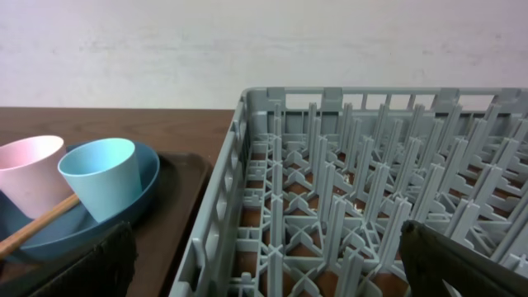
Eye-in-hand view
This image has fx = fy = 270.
The brown tray at (163,225) lies at roughly 0.326 m from the camera.
The plate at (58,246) lies at roughly 0.245 m from the camera.
To be aimed dead at the plate, I should move in my camera view down.
The side-to-side move that centers the gripper on the brown tray at (163,225) is 0.121 m to the left.
Laterally, the plate lies away from the gripper tips by 0.189 m to the left.
